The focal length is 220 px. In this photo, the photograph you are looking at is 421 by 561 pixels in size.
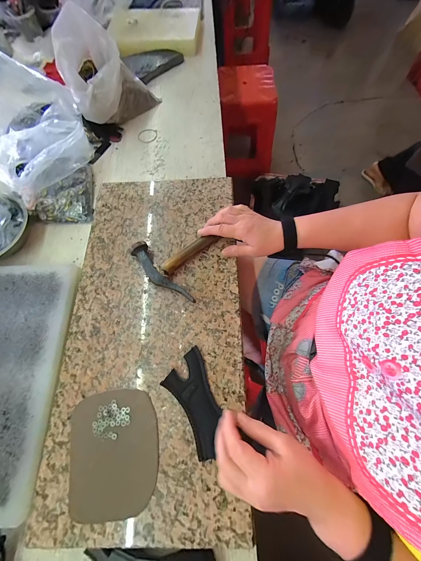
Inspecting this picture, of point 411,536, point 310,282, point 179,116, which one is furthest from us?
point 179,116

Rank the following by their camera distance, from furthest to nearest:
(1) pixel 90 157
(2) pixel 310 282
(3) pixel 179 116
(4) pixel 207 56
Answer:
(4) pixel 207 56 > (3) pixel 179 116 > (1) pixel 90 157 > (2) pixel 310 282

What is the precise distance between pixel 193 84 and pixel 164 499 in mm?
928

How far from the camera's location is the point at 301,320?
40.3 centimetres

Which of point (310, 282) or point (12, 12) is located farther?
point (12, 12)

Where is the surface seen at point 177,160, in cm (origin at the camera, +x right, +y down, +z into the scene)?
(-8.5, -30.6, 55.5)

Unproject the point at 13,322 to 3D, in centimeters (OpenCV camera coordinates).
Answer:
(-34.2, 7.2, 39.3)

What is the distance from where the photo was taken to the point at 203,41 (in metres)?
0.710

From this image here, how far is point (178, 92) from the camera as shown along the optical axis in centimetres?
63.8

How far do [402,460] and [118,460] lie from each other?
336 millimetres

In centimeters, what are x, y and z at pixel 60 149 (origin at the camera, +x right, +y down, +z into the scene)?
(-29.4, -25.8, 43.2)

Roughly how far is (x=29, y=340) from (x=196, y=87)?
0.756m

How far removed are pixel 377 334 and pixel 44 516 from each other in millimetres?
473

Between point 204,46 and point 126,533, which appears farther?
point 204,46

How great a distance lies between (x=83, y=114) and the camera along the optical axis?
531 mm

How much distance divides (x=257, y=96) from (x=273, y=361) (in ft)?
4.259

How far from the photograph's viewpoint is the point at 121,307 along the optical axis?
1.310 feet

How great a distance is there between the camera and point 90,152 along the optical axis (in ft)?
1.708

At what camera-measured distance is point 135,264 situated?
426 mm

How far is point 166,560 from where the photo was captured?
11.48 inches

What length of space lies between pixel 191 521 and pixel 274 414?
0.657 feet

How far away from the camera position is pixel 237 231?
385 mm
